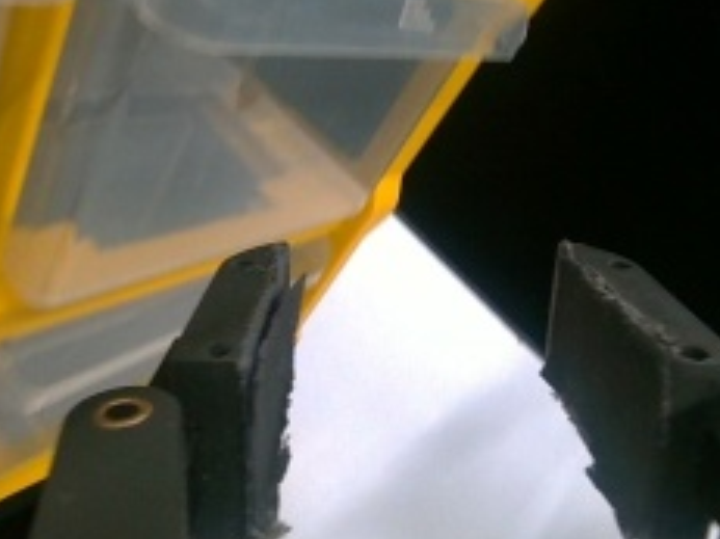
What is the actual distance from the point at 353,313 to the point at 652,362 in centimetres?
30.1

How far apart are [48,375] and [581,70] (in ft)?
4.478

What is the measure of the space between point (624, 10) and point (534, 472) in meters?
1.199

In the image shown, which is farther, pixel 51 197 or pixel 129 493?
pixel 51 197

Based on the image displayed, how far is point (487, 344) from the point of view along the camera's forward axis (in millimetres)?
416

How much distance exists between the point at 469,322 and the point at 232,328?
0.354 metres

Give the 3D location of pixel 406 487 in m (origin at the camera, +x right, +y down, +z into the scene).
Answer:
(0.021, 0.099, 0.310)

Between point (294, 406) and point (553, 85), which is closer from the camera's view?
point (294, 406)

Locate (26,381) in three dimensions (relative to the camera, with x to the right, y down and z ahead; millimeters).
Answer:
(-72, 24, 146)

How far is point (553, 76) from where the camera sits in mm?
1362

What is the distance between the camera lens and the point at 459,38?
6.48 inches

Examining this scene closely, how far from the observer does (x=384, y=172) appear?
0.216 m

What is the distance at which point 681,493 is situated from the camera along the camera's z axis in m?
0.078

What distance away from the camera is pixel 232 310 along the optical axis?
0.084 m

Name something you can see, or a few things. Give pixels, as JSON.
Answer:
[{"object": "clear drawer", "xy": [235, 116]}]

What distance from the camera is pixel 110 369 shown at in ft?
0.546

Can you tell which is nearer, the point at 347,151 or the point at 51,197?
the point at 51,197

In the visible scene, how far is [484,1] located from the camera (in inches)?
6.49
